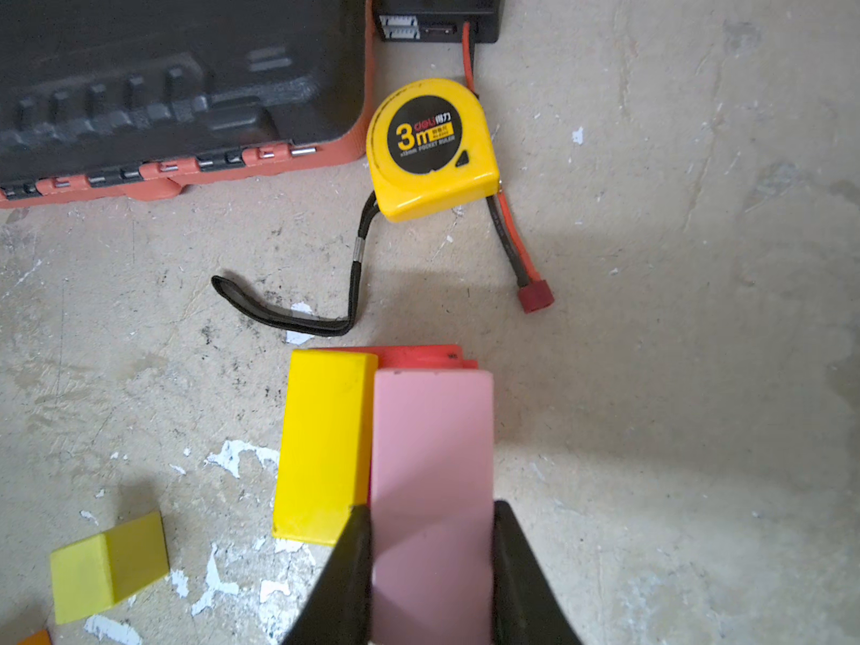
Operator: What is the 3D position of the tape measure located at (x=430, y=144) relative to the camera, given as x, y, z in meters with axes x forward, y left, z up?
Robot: [0.165, -0.003, 0.075]
